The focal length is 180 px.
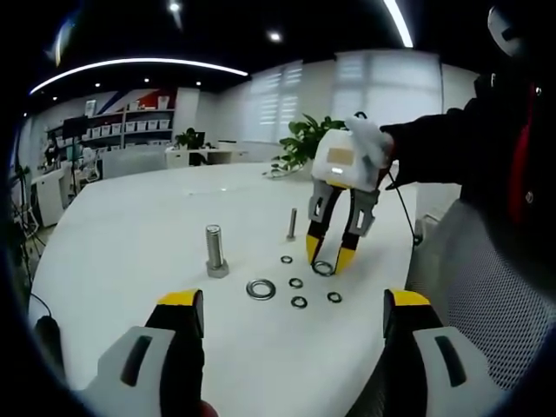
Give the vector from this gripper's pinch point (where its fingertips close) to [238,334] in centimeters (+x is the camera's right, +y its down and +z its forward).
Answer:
(-5.1, 6.2, 3.2)

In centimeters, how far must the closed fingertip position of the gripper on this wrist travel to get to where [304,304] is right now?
9.9

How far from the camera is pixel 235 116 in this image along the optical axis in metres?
4.005

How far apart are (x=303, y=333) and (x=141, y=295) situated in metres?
0.196

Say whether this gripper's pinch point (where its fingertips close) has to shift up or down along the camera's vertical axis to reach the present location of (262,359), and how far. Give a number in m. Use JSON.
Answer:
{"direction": "down", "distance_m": 0.075}

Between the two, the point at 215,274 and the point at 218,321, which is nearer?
the point at 218,321

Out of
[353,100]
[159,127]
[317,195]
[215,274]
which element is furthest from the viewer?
[159,127]

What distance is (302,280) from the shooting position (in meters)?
0.240

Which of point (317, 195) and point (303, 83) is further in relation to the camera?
point (303, 83)

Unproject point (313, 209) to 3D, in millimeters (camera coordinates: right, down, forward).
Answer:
(37, -3, 253)

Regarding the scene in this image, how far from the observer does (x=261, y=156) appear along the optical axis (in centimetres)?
349.5

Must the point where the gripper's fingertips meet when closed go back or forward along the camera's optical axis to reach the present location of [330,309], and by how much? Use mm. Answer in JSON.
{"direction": "forward", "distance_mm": 77}

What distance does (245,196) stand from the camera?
564mm

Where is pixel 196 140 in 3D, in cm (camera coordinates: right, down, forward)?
(-155.3, -123.3, 272.2)

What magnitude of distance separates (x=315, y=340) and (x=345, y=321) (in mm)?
46

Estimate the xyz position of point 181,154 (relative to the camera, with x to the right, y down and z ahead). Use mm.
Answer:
(-1393, -759, 2045)

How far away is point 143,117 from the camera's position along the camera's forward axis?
119.43 inches

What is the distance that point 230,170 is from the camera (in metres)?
1.006

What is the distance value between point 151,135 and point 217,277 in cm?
498.8

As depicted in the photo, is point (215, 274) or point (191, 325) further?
point (215, 274)

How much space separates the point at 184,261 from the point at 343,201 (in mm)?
551

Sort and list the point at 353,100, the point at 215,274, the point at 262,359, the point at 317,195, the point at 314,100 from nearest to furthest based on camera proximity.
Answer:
the point at 262,359 → the point at 215,274 → the point at 317,195 → the point at 353,100 → the point at 314,100

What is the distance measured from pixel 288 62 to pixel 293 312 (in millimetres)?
3944

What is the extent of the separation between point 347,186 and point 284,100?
3455mm

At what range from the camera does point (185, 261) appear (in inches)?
9.25

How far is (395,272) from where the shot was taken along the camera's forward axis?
270mm

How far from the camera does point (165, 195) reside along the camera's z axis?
1.609ft
